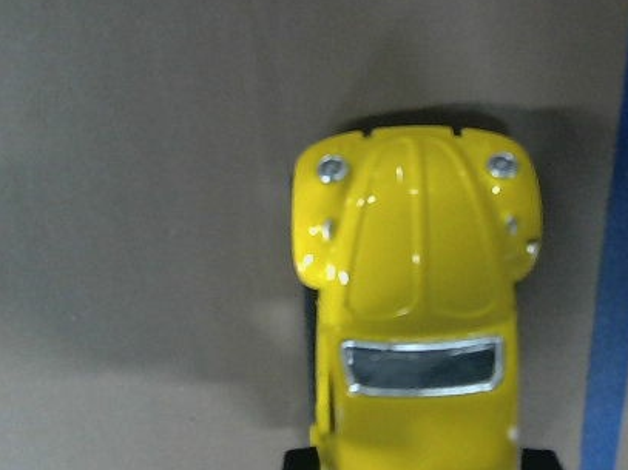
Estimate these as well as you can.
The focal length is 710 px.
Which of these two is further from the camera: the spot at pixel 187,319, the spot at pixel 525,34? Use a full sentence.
When the spot at pixel 187,319 and the spot at pixel 525,34 are compared by camera distance, the farther is the spot at pixel 187,319.
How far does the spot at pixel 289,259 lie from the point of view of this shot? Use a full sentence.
Looking through the camera, the spot at pixel 289,259 is about 16.4 cm away.
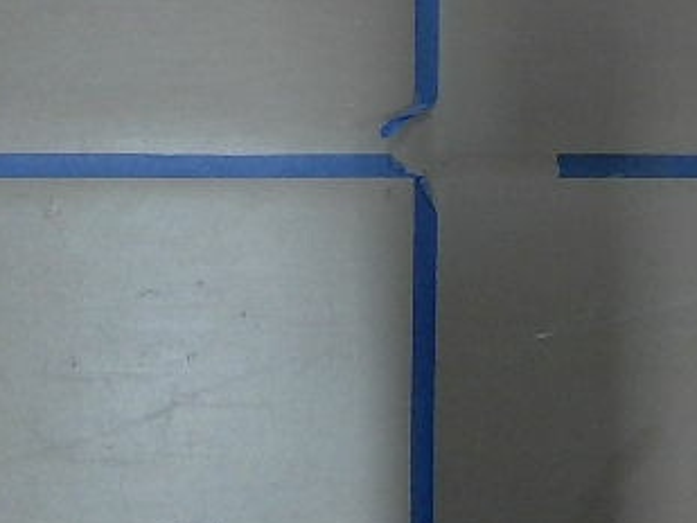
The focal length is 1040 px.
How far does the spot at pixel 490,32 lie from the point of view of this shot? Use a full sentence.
Looking through the camera, the spot at pixel 490,32 is about 42.8 cm away.
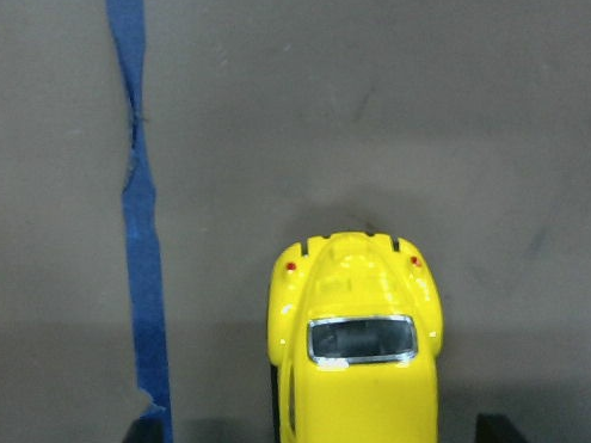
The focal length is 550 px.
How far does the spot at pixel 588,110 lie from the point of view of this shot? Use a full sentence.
Looking through the camera, the spot at pixel 588,110 is about 15.5 cm away.
